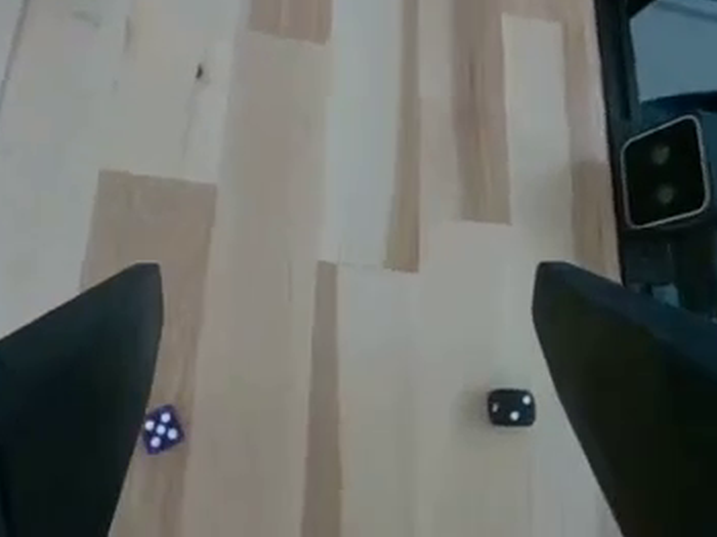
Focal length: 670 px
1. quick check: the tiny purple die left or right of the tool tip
left
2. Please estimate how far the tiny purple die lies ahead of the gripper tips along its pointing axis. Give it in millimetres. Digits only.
93
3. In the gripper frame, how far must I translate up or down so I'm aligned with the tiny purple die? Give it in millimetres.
108 down
